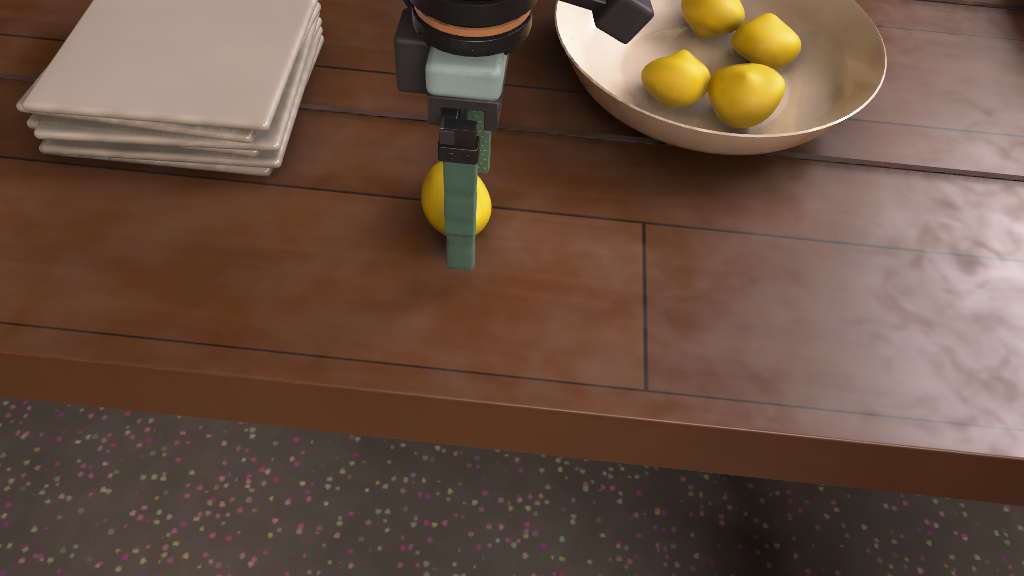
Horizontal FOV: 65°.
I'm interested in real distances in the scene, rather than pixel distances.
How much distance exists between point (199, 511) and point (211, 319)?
0.84 meters

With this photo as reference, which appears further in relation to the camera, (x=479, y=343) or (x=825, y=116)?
(x=825, y=116)

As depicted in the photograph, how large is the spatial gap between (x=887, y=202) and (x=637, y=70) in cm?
22.4

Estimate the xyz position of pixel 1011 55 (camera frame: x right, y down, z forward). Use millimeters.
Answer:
(452, -210, 727)

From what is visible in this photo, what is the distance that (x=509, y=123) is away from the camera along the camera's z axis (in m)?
0.63

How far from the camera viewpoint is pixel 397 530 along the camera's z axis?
122.4 cm

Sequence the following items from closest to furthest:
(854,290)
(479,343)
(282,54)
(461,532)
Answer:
(479,343), (854,290), (282,54), (461,532)

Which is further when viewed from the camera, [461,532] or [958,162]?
[461,532]

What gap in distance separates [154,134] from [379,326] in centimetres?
21.7

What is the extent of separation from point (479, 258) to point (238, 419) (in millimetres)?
190

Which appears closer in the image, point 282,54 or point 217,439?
point 282,54

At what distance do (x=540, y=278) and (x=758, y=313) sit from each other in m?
0.14

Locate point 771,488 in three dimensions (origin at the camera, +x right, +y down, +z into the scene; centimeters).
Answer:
(41.9, 32.4, 129.9)

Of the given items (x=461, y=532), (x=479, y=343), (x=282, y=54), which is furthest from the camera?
(x=461, y=532)

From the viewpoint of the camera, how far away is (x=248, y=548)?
1196 mm

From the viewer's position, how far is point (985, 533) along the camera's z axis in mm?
1270

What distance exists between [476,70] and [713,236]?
0.24 metres

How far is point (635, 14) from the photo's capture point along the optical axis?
0.42 metres

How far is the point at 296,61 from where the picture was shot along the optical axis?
61.7cm

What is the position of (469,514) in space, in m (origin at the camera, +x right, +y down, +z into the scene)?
(-0.066, 0.351, 1.246)

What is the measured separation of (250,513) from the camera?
4.031 feet

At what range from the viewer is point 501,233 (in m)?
0.56

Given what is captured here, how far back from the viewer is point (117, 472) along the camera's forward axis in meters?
1.26
